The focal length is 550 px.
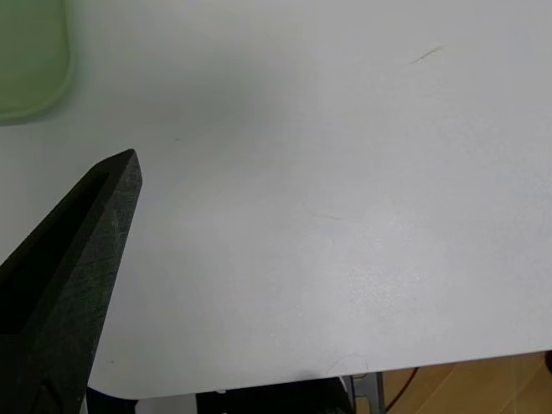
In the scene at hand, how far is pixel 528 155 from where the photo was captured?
32.7 centimetres

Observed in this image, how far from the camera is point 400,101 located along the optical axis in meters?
0.319

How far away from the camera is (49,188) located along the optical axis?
311 mm

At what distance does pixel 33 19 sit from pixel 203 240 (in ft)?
0.505

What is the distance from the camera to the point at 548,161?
0.328 meters

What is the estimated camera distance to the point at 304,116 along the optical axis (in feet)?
1.039

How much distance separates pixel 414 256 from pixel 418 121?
0.268 feet

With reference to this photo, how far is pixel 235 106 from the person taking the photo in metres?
0.313

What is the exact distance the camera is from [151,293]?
1.054 feet

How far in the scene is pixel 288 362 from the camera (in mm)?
331

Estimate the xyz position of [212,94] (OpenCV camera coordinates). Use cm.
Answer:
(-3.6, -6.5, 31.2)

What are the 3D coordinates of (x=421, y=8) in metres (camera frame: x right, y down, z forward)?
(0.086, -0.117, 0.315)

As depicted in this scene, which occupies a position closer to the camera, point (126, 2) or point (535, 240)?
point (126, 2)

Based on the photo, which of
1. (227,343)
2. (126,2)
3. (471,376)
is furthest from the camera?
(471,376)

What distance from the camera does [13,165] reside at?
30.8 centimetres

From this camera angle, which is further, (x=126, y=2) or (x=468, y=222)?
(x=468, y=222)

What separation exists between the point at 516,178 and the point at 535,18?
9.8 centimetres

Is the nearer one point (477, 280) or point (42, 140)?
point (42, 140)

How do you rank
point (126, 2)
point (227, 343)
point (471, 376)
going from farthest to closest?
point (471, 376), point (227, 343), point (126, 2)

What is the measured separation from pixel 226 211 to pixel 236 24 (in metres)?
0.107

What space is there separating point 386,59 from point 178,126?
0.418ft

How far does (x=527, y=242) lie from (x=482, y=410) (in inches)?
45.83

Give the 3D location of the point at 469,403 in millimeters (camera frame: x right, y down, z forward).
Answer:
(478, 484, 1328)
